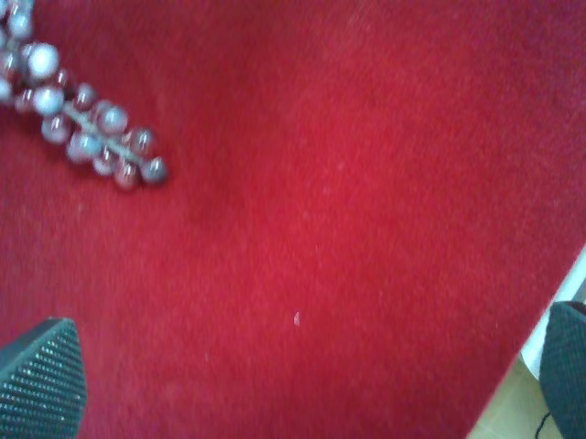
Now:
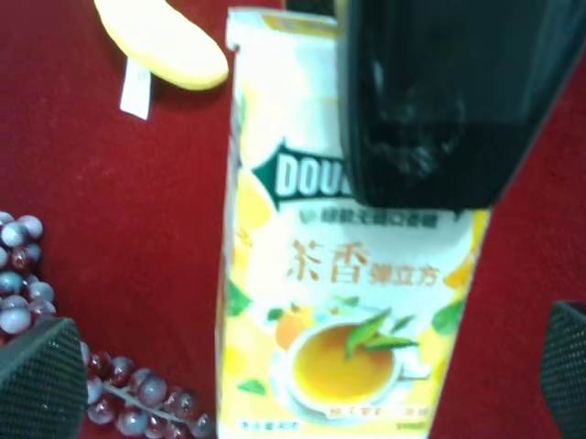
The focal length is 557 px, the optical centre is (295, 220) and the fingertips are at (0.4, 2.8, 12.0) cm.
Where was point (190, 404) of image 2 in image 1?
[147, 142]
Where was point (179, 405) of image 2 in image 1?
[137, 140]
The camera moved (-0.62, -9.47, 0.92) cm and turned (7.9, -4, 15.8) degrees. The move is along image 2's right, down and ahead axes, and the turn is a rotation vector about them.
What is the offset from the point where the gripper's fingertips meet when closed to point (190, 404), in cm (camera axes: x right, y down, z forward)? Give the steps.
Same point in image 1: (147, 142)
Lens distortion: small
Without the rotation = (147, 142) rotated by (-7.9, 4, -15.8) degrees = (183, 256)
Disparity in y = 256 - 404 = -148 px
Pixels from centre = 256 - 220 = 36 px
Depth = (focal length · move down - pixels from centre · move ahead) / disparity = (557 · (-9.47) - 36 · 0.92) / (-148) = (-5274.79 - 33.12) / (-148) = -5307.91 / (-148) = 35.9 cm
Right of the camera = (x - centre x) · depth / focal length = (190 - 295) · 35.9 / 557 = -6.8 cm
Down from the camera = (y - centre y) · depth / focal length = (404 - 220) · 35.9 / 557 = 11.9 cm
From the fingertips = (right, down, depth) - fingertips = (-6.8, 11.9, 35.9) - (0.4, 2.8, 12.0) = (-7.2, 9.1, 23.9) cm
Between the fingers? no
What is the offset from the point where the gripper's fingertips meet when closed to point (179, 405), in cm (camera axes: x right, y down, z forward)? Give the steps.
Same point in image 1: (137, 140)
Lens distortion: small
Without the rotation = (137, 140) rotated by (-7.9, 4, -15.8) degrees = (174, 257)
Disparity in y = 257 - 405 = -148 px
Pixels from centre = 257 - 220 = 37 px
Depth = (focal length · move down - pixels from centre · move ahead) / disparity = (557 · (-9.47) - 37 · 0.92) / (-148) = (-5274.79 - 34.04) / (-148) = -5308.83 / (-148) = 35.9 cm
Right of the camera = (x - centre x) · depth / focal length = (179 - 295) · 35.9 / 557 = -7.5 cm
Down from the camera = (y - centre y) · depth / focal length = (405 - 220) · 35.9 / 557 = 11.9 cm
From the fingertips = (right, down, depth) - fingertips = (-7.5, 11.9, 35.9) - (0.4, 2.8, 12.0) = (-7.9, 9.1, 23.9) cm
Between the fingers? no
